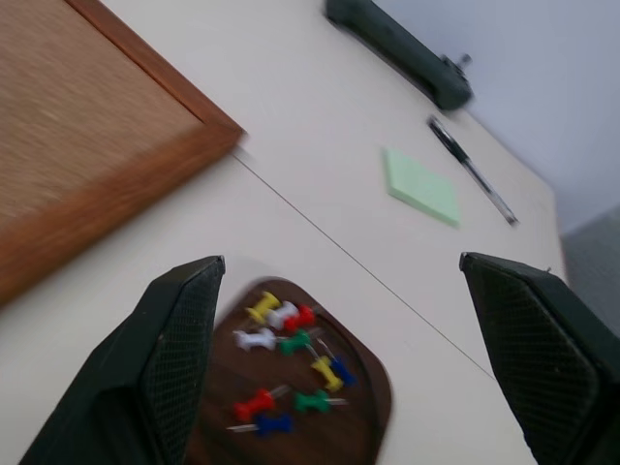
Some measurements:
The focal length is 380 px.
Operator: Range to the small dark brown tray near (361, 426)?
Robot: 18.2cm
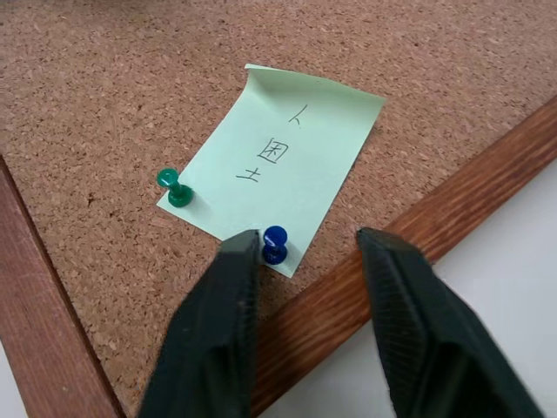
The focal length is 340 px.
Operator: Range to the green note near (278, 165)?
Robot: 12.2cm
